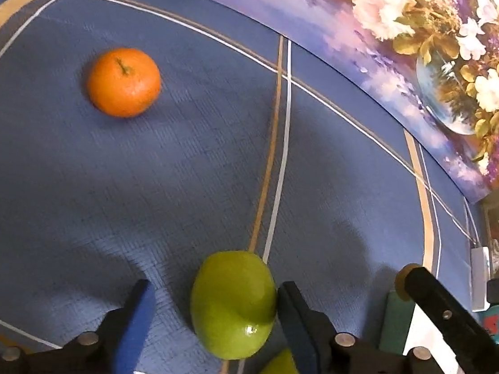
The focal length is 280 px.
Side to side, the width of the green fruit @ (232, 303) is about 3.6cm.
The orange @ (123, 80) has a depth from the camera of 11.6cm.
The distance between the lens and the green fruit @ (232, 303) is 10.5cm.
